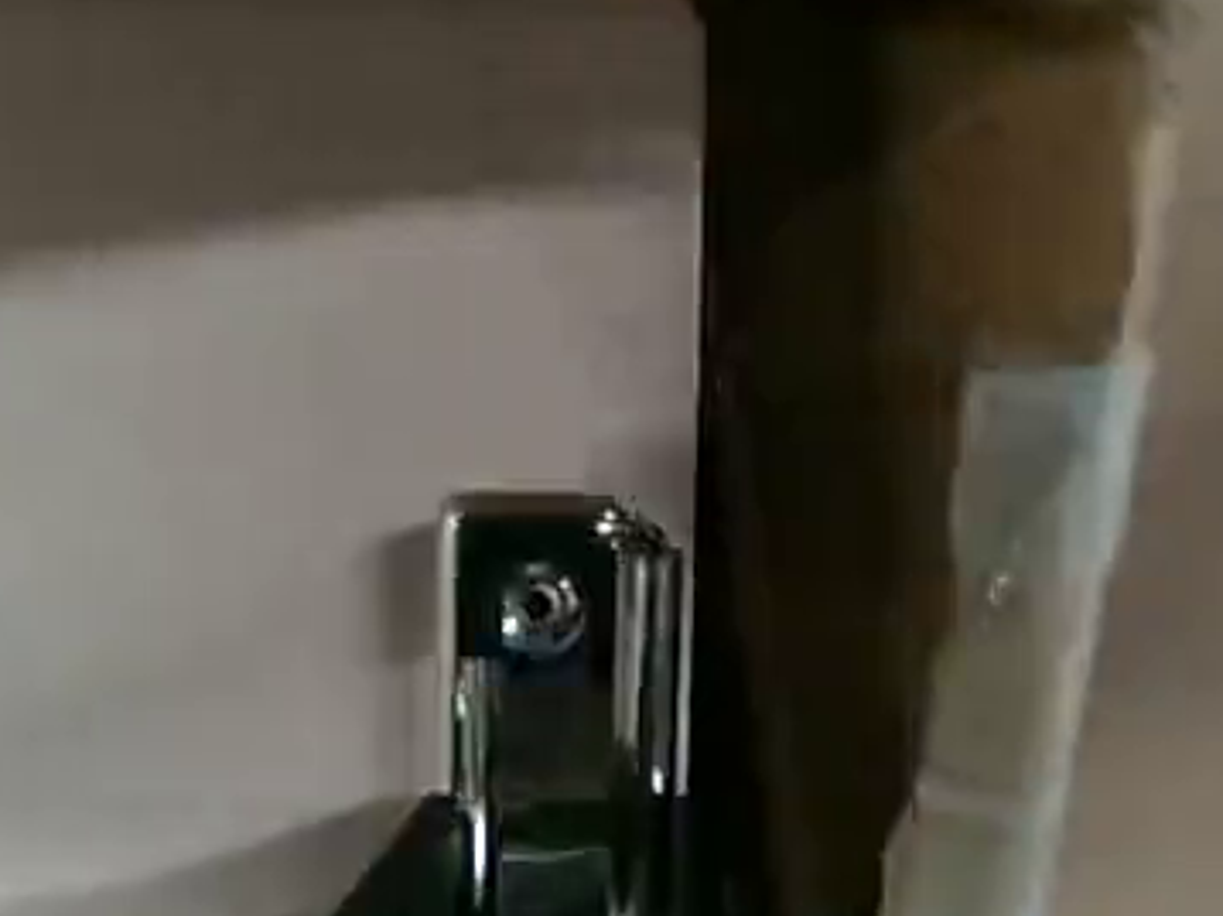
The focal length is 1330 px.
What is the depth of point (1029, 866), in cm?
15.2
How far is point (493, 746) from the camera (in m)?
0.135
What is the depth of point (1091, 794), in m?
0.403
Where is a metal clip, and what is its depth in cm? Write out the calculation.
Position in the image: (558, 582)
Edge pixels: (473, 864), (674, 864)
Apparent size = 674 - 473 = 201 px
Actual size ≈ 2.1 cm
Depth = focal length * actual size / apparent size = 1330 * 2.1 / 201 = 13.9 cm
